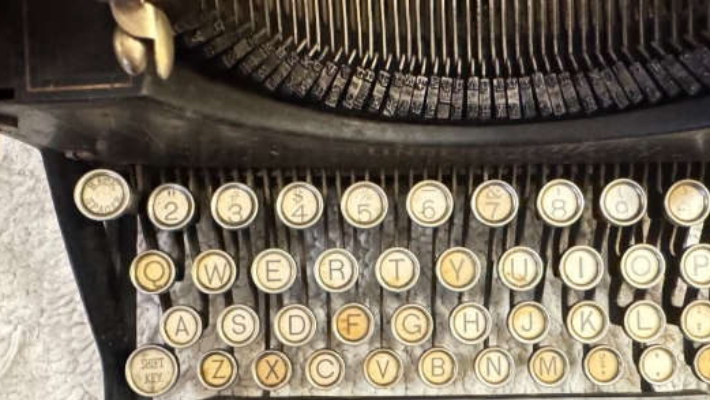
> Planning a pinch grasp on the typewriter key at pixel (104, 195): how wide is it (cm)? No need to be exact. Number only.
2
